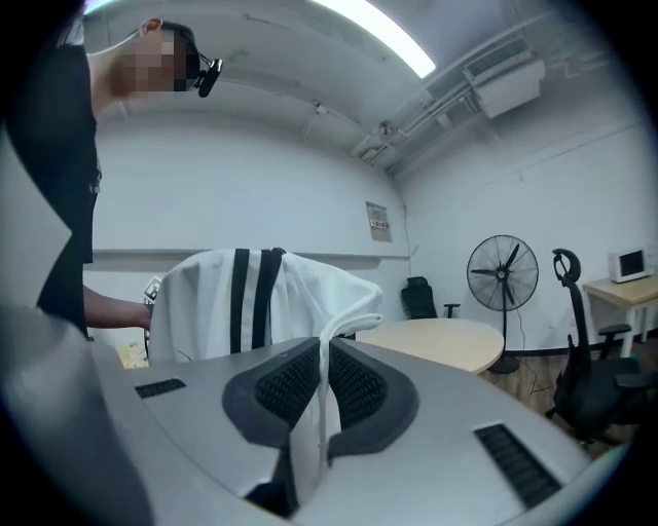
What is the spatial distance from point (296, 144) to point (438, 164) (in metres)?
2.032

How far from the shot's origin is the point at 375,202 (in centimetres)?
209.8

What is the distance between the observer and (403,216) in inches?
94.28

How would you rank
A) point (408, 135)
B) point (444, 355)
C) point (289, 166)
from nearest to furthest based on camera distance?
point (444, 355) → point (289, 166) → point (408, 135)

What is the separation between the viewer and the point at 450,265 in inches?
70.41

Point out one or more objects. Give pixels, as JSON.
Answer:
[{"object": "garment", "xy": [246, 299]}]

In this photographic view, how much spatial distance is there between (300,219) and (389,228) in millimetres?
1334

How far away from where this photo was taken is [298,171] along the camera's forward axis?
60.91 inches

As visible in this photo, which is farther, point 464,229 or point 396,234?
point 396,234

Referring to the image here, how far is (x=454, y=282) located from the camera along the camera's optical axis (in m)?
1.733

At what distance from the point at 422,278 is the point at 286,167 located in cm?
224.9

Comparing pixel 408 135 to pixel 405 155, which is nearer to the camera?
pixel 408 135

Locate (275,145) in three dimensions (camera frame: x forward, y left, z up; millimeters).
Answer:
(1457, 599, 1302)

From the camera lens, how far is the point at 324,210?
1617mm

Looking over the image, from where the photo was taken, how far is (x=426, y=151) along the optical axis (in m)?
1.937

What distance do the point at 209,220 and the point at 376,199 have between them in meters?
2.054

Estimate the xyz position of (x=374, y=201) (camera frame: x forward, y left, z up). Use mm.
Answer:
(2086, -655, 849)

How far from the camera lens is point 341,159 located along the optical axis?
1936mm
